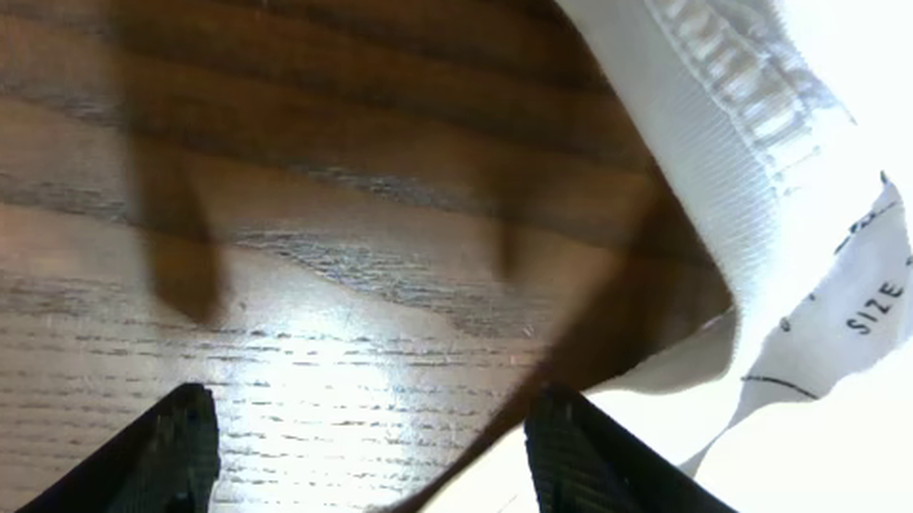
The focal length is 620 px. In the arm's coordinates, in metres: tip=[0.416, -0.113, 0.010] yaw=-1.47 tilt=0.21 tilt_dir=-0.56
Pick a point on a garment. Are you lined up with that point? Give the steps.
Garment: at (837, 355)
Spot straight below the gripper: (355, 349)
Error right in the image ≈ 0.091 m
Error up in the image ≈ -0.002 m
Image right, in the arm's axes = (cos(yaw), sin(yaw)) = (cos(-1.47), sin(-1.47)) = (0.101, -0.995)
Image up, in the arm's axes = (-sin(yaw), cos(yaw)) = (0.995, 0.101)
Move = error right × image right + error up × image up = 0.091 × (0.101, -0.995) + (-0.002) × (0.995, 0.101) = (0.007, -0.091) m
New position = tip + move = (0.416, -0.113) + (0.007, -0.091) = (0.423, -0.204) m
Distance to move = √(0.007² + (-0.091)²) = 0.091 m
Lined up (within 0.02 m)? 0.091 ≥ 0.02, so no
